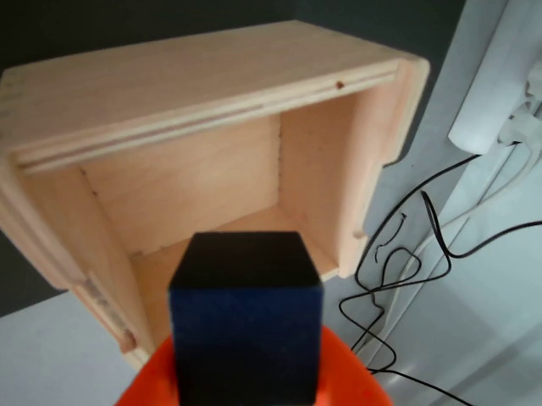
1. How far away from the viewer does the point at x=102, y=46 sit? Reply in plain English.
130 mm or so.
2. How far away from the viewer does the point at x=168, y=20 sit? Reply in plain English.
138 mm or so.
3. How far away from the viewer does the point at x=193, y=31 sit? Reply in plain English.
146 mm or so.
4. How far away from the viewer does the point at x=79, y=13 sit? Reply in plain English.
120 mm or so.
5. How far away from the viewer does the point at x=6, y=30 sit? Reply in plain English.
111 mm or so.
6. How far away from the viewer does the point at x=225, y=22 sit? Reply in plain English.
150 mm or so.
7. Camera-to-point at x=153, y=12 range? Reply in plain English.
Estimated at 132 mm.
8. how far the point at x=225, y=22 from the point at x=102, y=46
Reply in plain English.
My estimate is 60 mm.
